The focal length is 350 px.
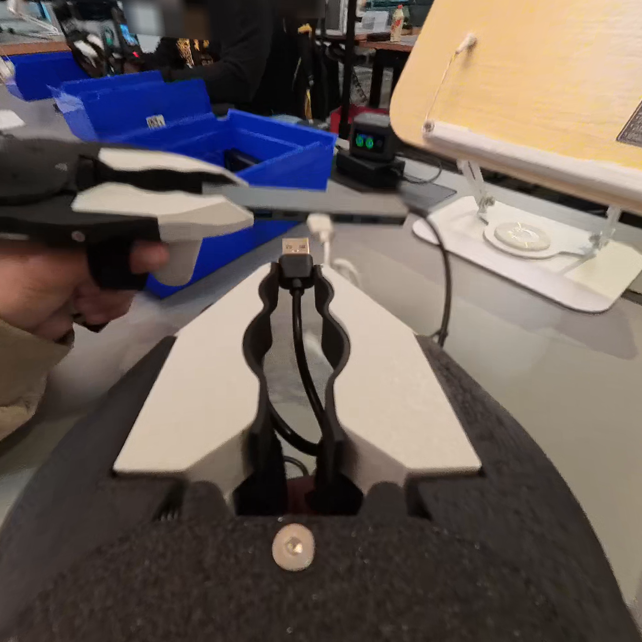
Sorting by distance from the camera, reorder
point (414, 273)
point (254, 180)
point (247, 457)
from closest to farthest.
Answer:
point (247, 457) → point (254, 180) → point (414, 273)

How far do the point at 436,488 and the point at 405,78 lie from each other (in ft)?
1.466

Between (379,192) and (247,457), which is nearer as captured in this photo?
(247,457)

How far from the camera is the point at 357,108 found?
2597 mm

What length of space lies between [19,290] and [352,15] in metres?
1.134

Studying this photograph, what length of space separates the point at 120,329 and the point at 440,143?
36.2 centimetres

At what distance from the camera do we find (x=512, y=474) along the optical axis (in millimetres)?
66

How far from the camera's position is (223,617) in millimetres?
45

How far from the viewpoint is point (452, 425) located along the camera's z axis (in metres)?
0.074

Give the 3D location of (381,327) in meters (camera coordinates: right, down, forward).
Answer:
(0.016, 0.001, 0.099)

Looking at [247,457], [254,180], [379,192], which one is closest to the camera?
[247,457]

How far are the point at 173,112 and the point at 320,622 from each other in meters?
0.968

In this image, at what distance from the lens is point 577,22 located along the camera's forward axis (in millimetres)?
294

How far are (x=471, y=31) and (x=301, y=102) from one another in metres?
1.077

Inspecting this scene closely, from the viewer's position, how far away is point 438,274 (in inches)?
15.84

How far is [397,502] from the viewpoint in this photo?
60 mm

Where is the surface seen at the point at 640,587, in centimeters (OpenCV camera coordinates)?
(16.5, 13.7, 20.3)

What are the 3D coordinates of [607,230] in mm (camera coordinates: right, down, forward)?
(275, -90, 355)

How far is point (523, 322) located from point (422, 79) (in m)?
0.275

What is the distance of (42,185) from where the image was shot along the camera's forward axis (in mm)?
165

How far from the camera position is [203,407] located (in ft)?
0.245

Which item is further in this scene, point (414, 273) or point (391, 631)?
point (414, 273)
